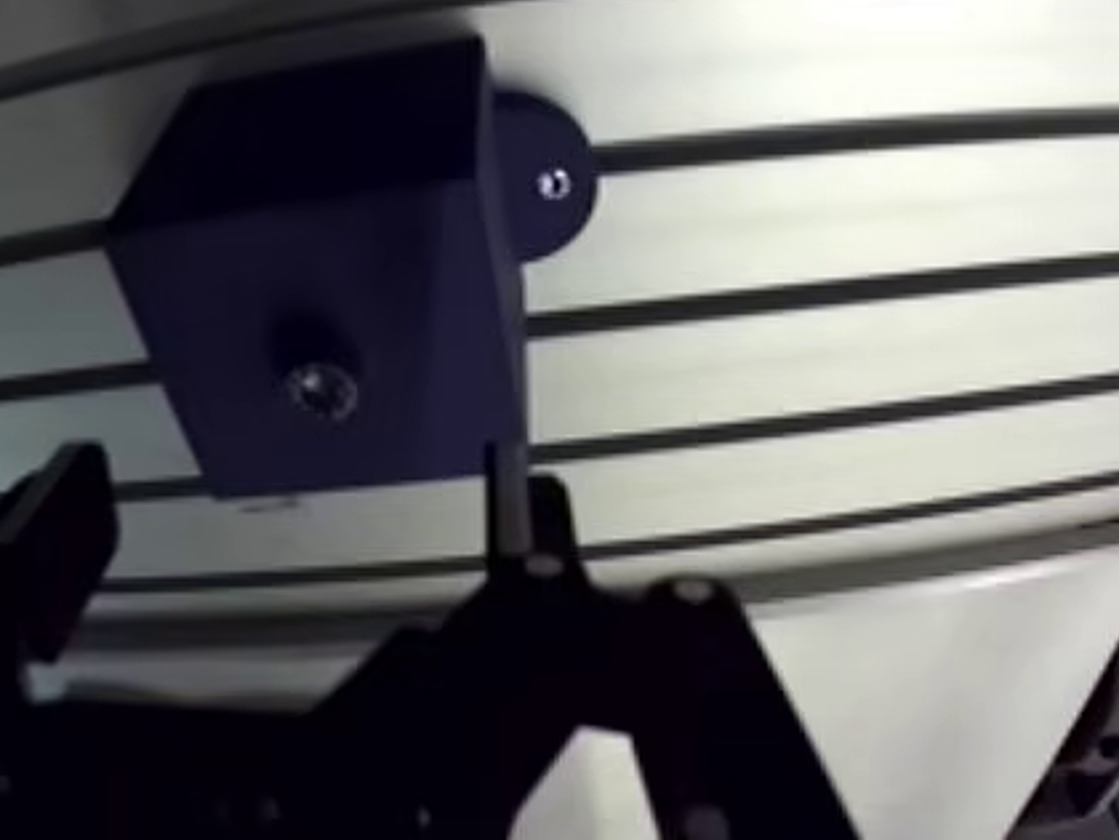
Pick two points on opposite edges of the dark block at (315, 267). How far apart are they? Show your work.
Actual span ≈ 9.6 cm
Edges: (284, 72), (350, 483)
Apparent span = sqrt((350 - 284)^2 + (483 - 72)^2) = 416 px
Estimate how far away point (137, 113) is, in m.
0.25
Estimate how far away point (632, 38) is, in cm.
23.3
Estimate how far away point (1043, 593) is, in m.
0.35
